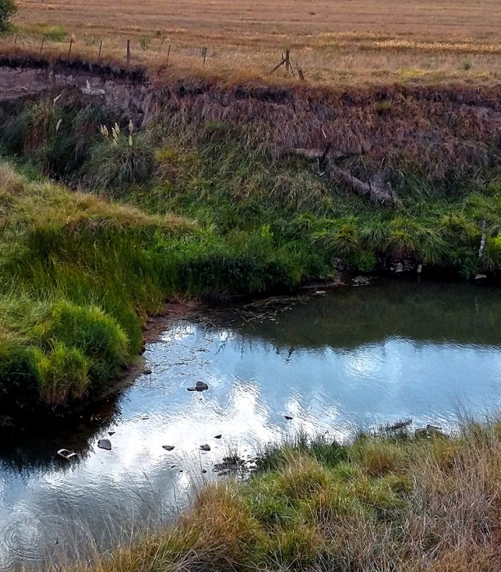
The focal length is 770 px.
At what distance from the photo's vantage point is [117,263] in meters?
15.2

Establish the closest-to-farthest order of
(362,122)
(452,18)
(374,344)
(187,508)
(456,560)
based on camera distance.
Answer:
1. (456,560)
2. (187,508)
3. (374,344)
4. (362,122)
5. (452,18)

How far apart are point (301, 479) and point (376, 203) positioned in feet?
37.1

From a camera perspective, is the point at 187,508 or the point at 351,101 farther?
the point at 351,101

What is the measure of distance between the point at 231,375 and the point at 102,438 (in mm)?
2762

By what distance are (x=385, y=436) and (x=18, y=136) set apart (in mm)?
15083

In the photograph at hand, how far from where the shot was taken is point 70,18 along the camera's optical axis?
1320 inches

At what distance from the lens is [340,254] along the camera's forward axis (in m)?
17.4

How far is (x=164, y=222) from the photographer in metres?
16.9

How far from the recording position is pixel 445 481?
8.09 meters

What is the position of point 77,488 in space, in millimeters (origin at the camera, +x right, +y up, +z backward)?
(-2176, -2539, -9663)

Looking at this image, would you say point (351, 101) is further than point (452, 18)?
No

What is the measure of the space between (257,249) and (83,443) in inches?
274

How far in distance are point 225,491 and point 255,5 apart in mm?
38441

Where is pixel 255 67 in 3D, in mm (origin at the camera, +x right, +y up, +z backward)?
(155, 6317, -21997)

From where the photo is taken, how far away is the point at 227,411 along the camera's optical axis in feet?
38.0

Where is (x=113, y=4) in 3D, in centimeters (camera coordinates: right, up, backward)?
(-738, 1516, -4058)

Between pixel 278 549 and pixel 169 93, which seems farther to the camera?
pixel 169 93

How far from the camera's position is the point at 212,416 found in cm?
1141

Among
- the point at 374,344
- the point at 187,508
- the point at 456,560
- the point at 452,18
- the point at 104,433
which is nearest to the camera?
the point at 456,560

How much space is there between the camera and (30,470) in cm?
1004

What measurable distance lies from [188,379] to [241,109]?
998 cm

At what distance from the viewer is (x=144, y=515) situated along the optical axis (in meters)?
8.93
